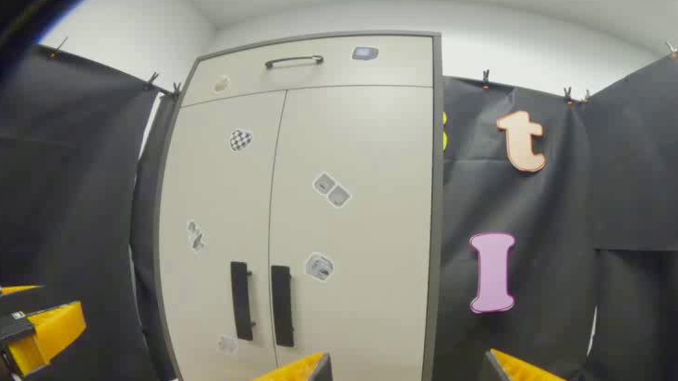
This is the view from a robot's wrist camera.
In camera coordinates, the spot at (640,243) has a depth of 56 cm.
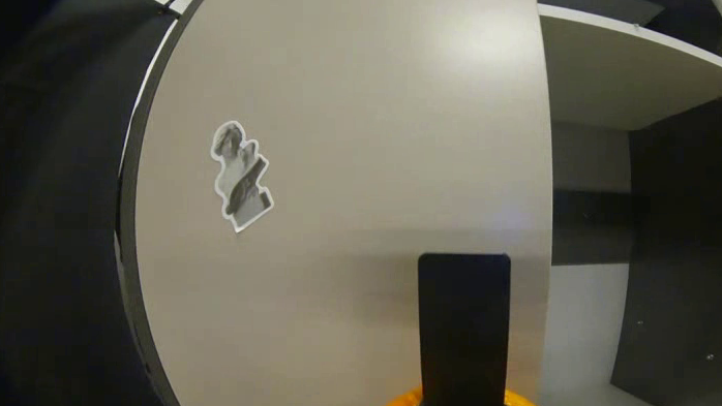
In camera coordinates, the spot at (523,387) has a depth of 14 cm.
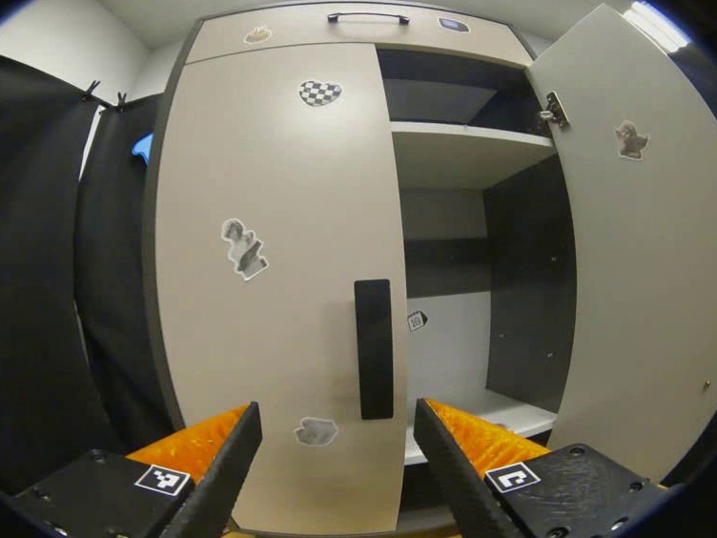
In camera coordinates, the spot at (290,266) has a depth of 27 cm.
